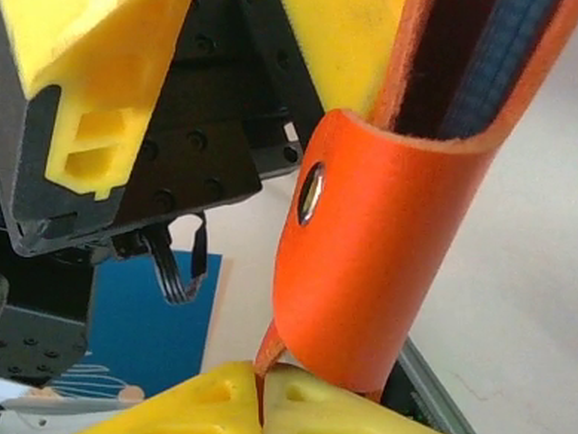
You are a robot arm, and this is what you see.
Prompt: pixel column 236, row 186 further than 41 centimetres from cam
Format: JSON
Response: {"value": false}

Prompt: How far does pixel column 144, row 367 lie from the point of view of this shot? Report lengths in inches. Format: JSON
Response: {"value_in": 29.7}

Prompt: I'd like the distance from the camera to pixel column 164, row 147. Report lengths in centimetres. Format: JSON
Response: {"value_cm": 15.9}

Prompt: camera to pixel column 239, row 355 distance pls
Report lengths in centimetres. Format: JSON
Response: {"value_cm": 79.3}

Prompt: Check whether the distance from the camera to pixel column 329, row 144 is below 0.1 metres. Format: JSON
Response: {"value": true}

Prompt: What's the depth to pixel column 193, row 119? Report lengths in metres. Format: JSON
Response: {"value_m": 0.167}

